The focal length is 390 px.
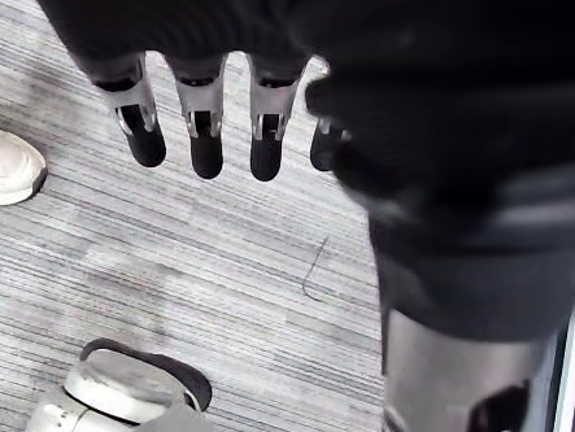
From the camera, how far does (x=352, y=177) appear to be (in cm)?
7.2

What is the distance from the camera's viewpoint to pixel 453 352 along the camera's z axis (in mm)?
74

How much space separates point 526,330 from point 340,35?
0.057 meters

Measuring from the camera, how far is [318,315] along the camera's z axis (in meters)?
0.596

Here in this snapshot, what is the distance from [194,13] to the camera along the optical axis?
7.6cm

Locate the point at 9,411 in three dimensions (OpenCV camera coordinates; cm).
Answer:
(-35.3, 24.7, 44.4)

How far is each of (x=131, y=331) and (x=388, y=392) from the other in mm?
503

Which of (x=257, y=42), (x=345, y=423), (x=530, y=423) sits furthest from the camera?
(x=345, y=423)

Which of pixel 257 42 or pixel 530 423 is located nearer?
pixel 257 42

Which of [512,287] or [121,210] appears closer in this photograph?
[512,287]

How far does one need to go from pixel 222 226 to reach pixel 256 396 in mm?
256

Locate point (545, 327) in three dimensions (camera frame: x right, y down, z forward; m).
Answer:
(0.045, 0.020, 0.071)

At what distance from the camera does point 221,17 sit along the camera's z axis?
0.249ft

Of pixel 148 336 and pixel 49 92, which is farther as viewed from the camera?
pixel 49 92

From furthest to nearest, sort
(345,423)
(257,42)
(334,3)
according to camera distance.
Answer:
(345,423) → (257,42) → (334,3)

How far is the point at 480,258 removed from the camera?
63 mm

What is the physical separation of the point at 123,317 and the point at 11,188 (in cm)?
22.9

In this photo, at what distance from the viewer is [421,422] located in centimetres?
8.5

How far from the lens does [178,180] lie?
606 millimetres

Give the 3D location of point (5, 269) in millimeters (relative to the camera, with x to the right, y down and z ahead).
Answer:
(-383, 71, 498)

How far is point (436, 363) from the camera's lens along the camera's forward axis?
7.6cm

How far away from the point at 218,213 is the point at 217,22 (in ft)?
1.766

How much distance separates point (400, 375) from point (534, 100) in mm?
56
